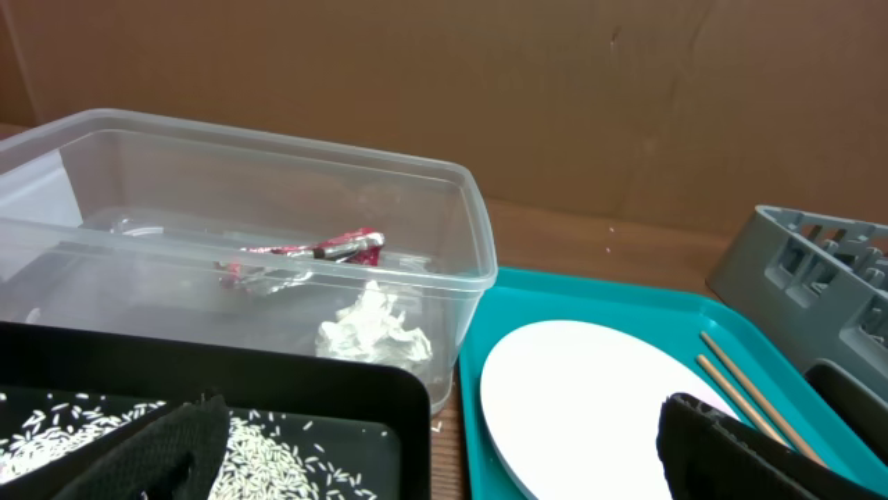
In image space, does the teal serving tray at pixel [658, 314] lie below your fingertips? No.
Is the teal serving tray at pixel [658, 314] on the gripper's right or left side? Right.
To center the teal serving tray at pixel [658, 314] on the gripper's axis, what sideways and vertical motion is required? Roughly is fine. 8 in to the right, then 7 in down.
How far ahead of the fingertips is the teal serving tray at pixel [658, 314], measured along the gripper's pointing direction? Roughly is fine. Approx. 12 in.
